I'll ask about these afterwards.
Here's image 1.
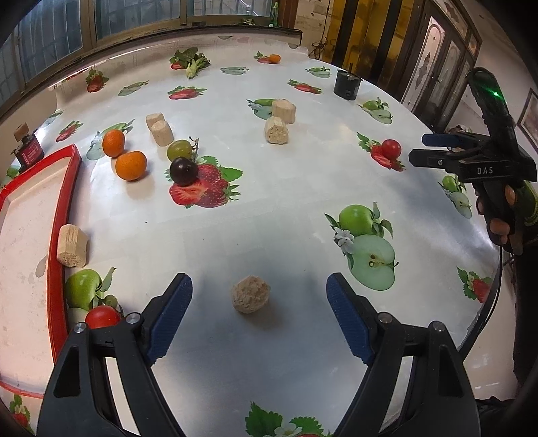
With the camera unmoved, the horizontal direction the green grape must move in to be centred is right.
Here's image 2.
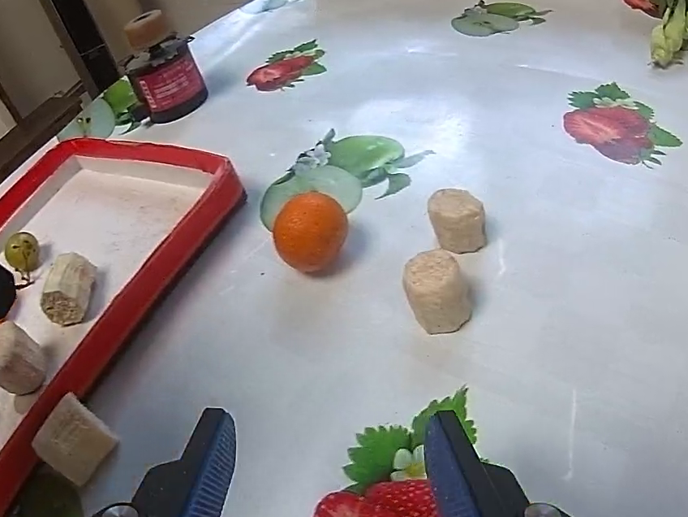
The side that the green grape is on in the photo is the left.
